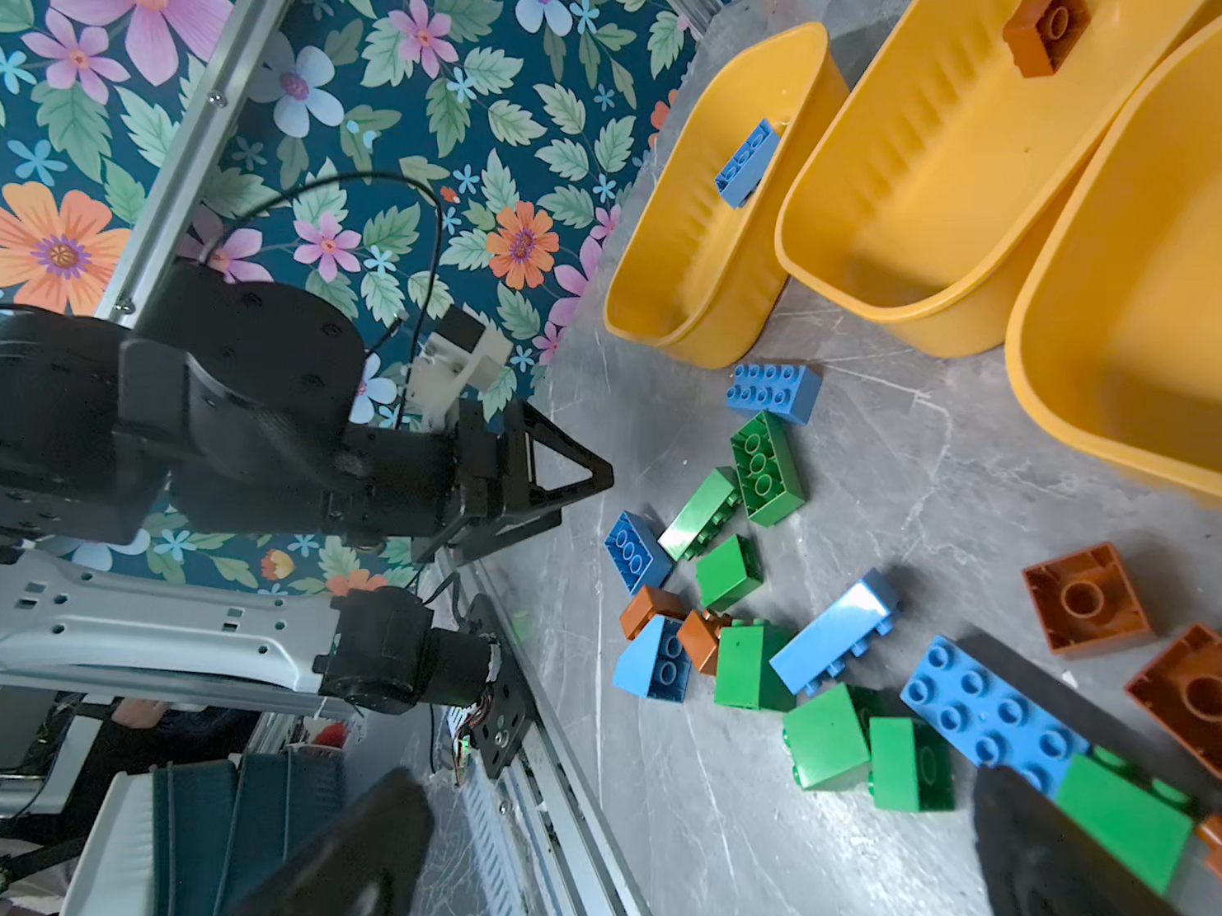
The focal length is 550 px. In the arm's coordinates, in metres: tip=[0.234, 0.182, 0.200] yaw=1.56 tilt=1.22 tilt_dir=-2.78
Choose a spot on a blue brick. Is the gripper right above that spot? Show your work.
Blue brick: at (979, 712)
Where the gripper would land: (1045, 834)
Offset right in the image: about -0.004 m
Offset up in the image: about 0.038 m
Image right, in the arm's axes = (cos(yaw), sin(yaw)) = (cos(1.56), sin(1.56)) = (0.011, 1.000)
Image up, in the arm's axes = (-sin(yaw), cos(yaw)) = (-1.000, 0.011)
Move = offset right * image right + offset up * image up = -0.004 * (0.011, 1.000) + 0.038 * (-1.000, 0.011) = (-0.038, -0.004) m
Goal = tip + move = (0.234, 0.182) + (-0.038, -0.004) = (0.196, 0.178) m
Distance to move = sqrt((-0.038)^2 + (-0.004)^2) = 0.038 m
Lined up (within 0.02 m)? 0.038 >= 0.02, so no
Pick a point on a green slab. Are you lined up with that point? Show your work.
Green slab: at (749, 685)
Where the gripper would land: (1045, 834)
Offset right in the image: about -0.109 m
Offset up in the image: about 0.066 m
Image right, in the arm's axes = (cos(yaw), sin(yaw)) = (cos(1.56), sin(1.56)) = (0.011, 1.000)
Image up, in the arm's axes = (-sin(yaw), cos(yaw)) = (-1.000, 0.011)
Move = offset right * image right + offset up * image up = -0.109 * (0.011, 1.000) + 0.066 * (-1.000, 0.011) = (-0.067, -0.108) m
Goal = tip + move = (0.234, 0.182) + (-0.067, -0.108) = (0.167, 0.074) m
Distance to move = sqrt((-0.067)^2 + (-0.108)^2) = 0.127 m
Lined up (within 0.02 m)? 0.127 >= 0.02, so no
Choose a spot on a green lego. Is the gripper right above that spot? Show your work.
Green lego: at (770, 482)
Where the gripper would land: (1045, 834)
Offset right in the image: about -0.088 m
Offset up in the image: about 0.176 m
Image right, in the arm's axes = (cos(yaw), sin(yaw)) = (cos(1.56), sin(1.56)) = (0.011, 1.000)
Image up, in the arm's axes = (-sin(yaw), cos(yaw)) = (-1.000, 0.011)
Move = offset right * image right + offset up * image up = -0.088 * (0.011, 1.000) + 0.176 * (-1.000, 0.011) = (-0.177, -0.086) m
Goal = tip + move = (0.234, 0.182) + (-0.177, -0.086) = (0.057, 0.096) m
Distance to move = sqrt((-0.177)^2 + (-0.086)^2) = 0.197 m
Lined up (within 0.02 m)? 0.197 >= 0.02, so no
